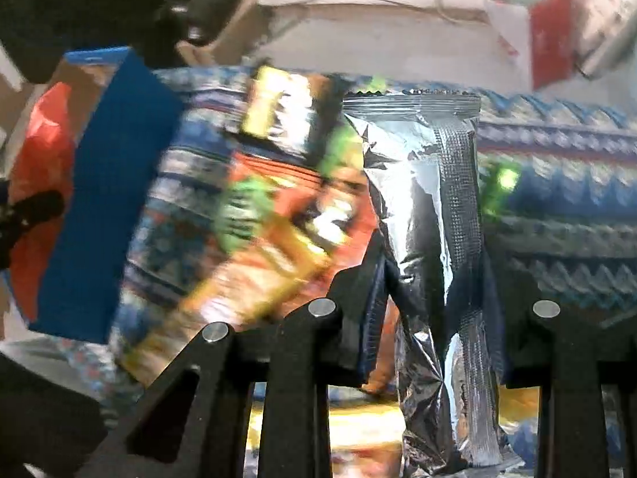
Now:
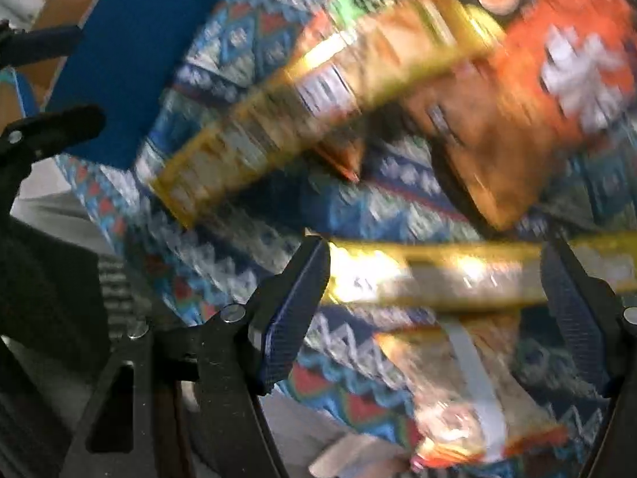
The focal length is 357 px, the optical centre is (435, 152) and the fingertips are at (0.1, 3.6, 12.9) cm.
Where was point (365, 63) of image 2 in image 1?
[238, 292]
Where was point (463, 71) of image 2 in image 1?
[307, 290]
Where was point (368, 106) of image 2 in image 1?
[252, 319]
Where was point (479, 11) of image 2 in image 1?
[312, 237]
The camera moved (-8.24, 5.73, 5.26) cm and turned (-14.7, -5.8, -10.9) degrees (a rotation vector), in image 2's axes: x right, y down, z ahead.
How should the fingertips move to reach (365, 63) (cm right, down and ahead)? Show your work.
In image 1: (238, 292)
Lens distortion: too large to triangulate
Depth by eye ≈ 16.5 cm
Right of the camera ≈ -3.4 cm
Down from the camera ≈ -4.3 cm
From the fingertips = (right, down, depth) - fingertips = (-3.4, -4.3, 16.5) - (0.1, 3.6, 12.9) = (-3.5, -7.9, 3.6) cm
If I closed now, would that point be between the fingertips? no
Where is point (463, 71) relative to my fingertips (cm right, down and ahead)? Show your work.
In image 1: (307, 290)
Lens distortion: too large to triangulate
Depth by eye ≈ 17.4 cm
Right of the camera = (x - centre x) * depth / focal length = (463 - 435) * 17.4 / 357 = 1.4 cm
Down from the camera = (y - centre y) * depth / focal length = (71 - 152) * 17.4 / 357 = -3.9 cm
From the fingertips = (right, down, depth) - fingertips = (1.4, -3.9, 17.4) - (0.1, 3.6, 12.9) = (1.3, -7.5, 4.5) cm
If I closed now, would that point be between the fingertips? no
